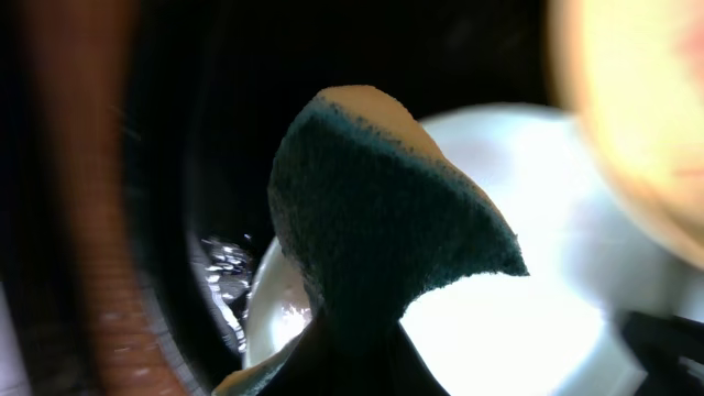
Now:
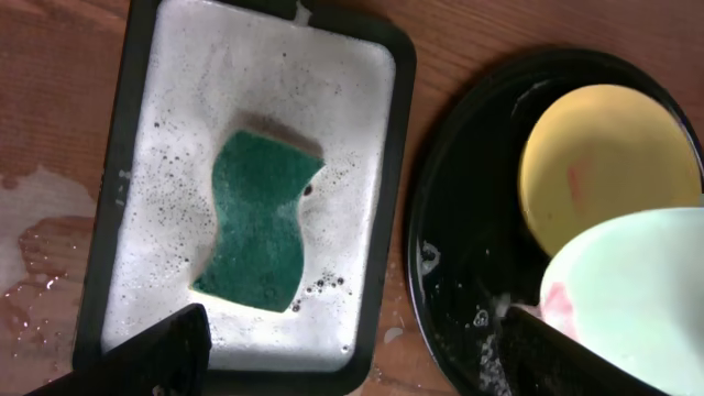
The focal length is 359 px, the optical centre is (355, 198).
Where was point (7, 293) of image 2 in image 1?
out of view
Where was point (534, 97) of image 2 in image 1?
out of view
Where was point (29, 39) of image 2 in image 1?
out of view
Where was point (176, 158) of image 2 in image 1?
out of view
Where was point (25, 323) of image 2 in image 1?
out of view
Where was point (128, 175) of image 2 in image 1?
out of view
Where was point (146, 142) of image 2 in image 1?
out of view
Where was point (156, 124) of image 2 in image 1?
out of view
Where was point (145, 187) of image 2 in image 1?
out of view
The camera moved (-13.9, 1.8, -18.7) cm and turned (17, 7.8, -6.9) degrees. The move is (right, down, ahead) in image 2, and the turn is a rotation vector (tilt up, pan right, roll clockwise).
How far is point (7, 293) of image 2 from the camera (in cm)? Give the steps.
Match in image 1: out of view, so can't triangulate
Depth: about 22.7 cm
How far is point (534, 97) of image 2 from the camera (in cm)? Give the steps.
Match in image 1: out of view, so can't triangulate
Depth: about 33.0 cm
